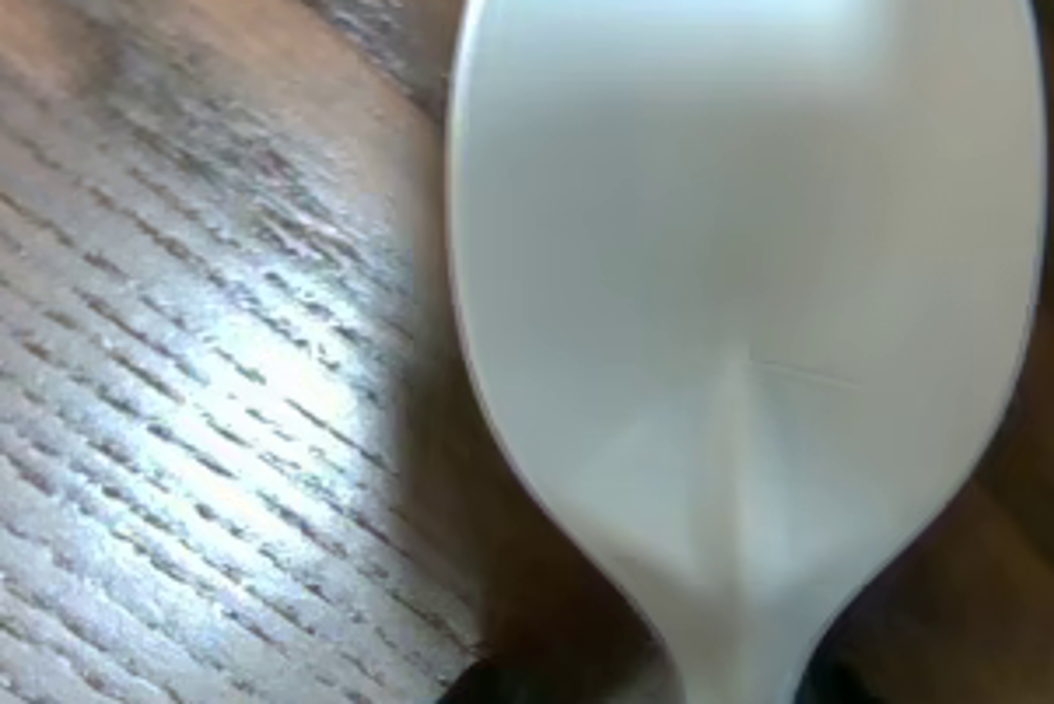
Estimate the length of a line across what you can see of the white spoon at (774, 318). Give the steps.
Real span ~ 4.0 cm
Endpoints: (460, 318), (1027, 318)
Apparent span = 1027 - 460 = 567 px
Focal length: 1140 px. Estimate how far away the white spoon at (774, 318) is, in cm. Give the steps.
Depth = focal length * real span / apparent span = 1140 * 4.0 / 567 = 8.0 cm
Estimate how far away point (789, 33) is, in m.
0.07
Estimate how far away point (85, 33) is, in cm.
8.0
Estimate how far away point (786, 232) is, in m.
0.08
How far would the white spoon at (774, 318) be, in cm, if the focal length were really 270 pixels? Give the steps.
Depth = focal length * real span / apparent span = 270 * 4.0 / 567 = 1.9 cm
